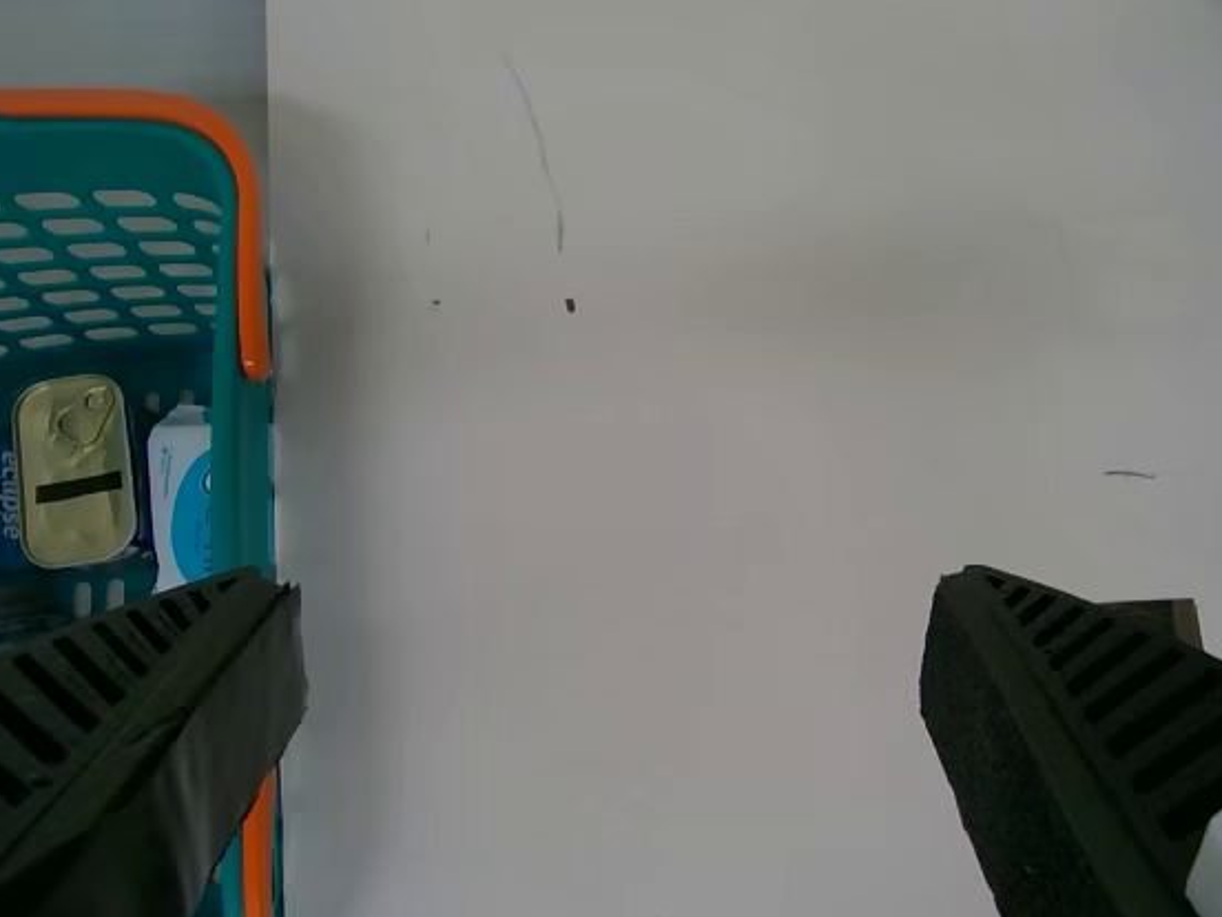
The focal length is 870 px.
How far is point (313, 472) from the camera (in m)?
0.360
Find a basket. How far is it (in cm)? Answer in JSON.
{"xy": [109, 198], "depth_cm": 37.9}
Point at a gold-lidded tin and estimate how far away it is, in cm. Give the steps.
Location: (69, 419)
Endpoints: (66, 378), (83, 564)
Apparent size = sqrt((83 - 66)^2 + (564 - 378)^2) = 187 px
True size: about 10.0 cm
Depth = focal length * true size / apparent size = 870 * 10.0 / 187 = 46.5 cm
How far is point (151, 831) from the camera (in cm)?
7.7
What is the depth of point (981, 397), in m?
0.382
